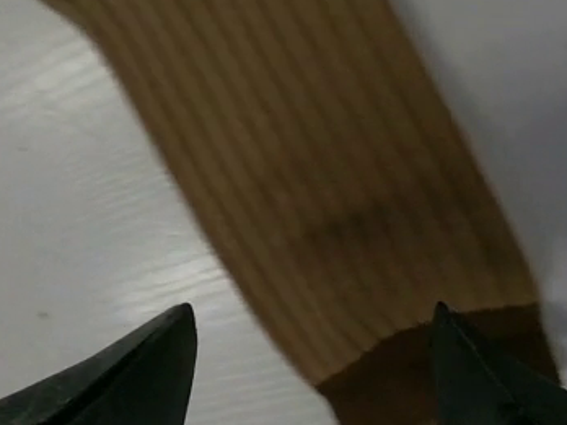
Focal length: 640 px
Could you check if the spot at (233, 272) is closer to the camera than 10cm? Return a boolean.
False
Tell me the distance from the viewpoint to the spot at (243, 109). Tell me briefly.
16.9cm from the camera.
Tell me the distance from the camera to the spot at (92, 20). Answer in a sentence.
The spot at (92, 20) sits about 17.2cm away.
